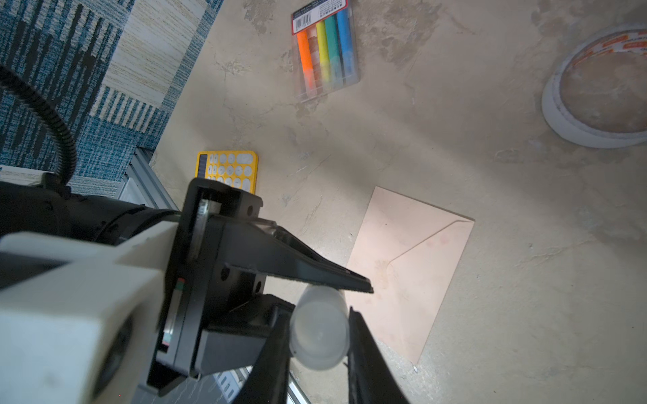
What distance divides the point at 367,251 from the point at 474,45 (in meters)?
0.252

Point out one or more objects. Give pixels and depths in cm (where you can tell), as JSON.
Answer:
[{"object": "clear marker pack", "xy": [325, 52]}, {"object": "yellow calculator", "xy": [227, 169], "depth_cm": 39.7}]

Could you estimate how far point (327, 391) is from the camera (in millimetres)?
297

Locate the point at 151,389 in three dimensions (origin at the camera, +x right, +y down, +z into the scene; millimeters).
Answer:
(-80, 85, 108)

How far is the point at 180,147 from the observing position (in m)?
0.490

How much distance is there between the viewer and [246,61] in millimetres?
420

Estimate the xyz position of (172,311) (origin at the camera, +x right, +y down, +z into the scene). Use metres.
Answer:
(-0.073, 0.052, 0.112)

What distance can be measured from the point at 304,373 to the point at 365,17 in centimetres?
47.2

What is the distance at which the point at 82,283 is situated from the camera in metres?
0.052

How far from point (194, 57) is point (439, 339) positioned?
2.298 ft

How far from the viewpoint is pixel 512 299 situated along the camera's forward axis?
0.729 ft

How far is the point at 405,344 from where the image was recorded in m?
0.259

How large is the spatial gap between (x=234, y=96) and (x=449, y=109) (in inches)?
14.11

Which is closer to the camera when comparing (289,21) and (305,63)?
(305,63)

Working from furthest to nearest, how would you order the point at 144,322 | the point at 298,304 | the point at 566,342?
the point at 566,342 → the point at 298,304 → the point at 144,322

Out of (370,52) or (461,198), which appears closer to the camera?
(461,198)

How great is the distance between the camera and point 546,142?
22.0 cm

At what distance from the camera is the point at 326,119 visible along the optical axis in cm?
33.3
